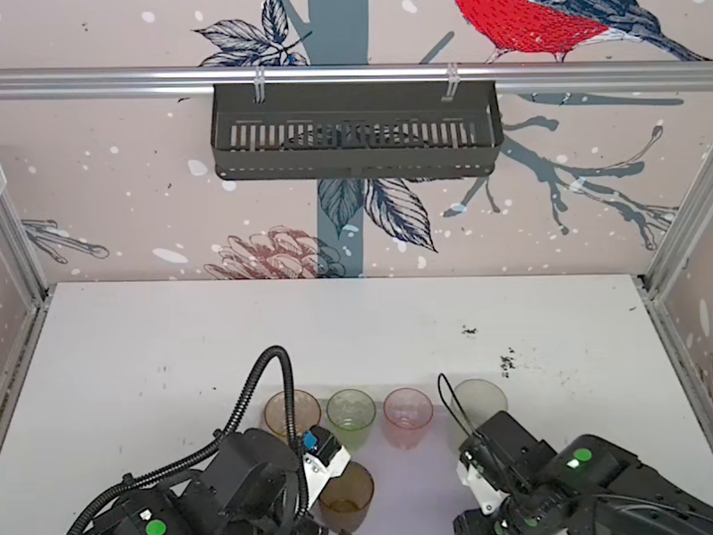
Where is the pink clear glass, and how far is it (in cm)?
(408, 415), 103.4 cm
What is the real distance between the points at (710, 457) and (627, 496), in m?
0.590
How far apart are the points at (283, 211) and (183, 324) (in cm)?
27.2
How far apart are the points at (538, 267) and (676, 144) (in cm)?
31.2
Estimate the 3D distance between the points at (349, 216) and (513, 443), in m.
0.625
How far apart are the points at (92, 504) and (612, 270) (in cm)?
107.9
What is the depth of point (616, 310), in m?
1.194
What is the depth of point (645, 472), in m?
0.561
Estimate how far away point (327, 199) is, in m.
1.142
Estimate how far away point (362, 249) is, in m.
1.222
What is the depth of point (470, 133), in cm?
94.8
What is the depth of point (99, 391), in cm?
108.9
